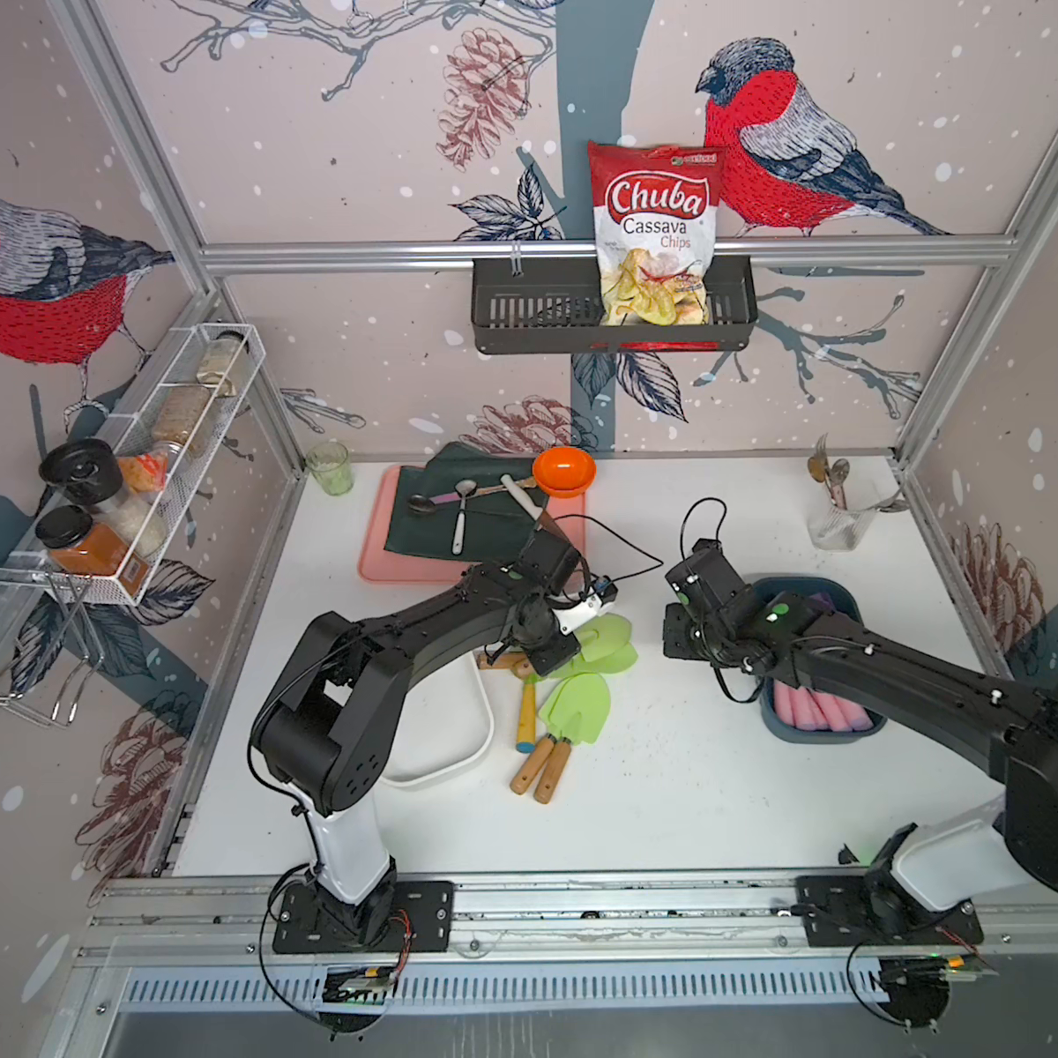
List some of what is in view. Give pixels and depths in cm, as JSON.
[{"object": "black lid spice jar", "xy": [92, 471], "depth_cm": 63.0}, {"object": "small green glass cup", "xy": [331, 460], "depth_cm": 117.9}, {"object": "iridescent spoon", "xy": [420, 502], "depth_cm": 114.4}, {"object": "clear glass with cutlery", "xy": [833, 525], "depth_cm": 104.2}, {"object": "orange plastic bowl", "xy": [561, 470], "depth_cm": 117.1}, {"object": "metal spoon white handle", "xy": [465, 488], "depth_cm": 117.1}]
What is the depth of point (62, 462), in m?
0.631
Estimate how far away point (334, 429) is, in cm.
123.3
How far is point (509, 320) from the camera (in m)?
0.946
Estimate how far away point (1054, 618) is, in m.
0.906
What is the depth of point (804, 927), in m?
0.734
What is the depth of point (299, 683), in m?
0.481
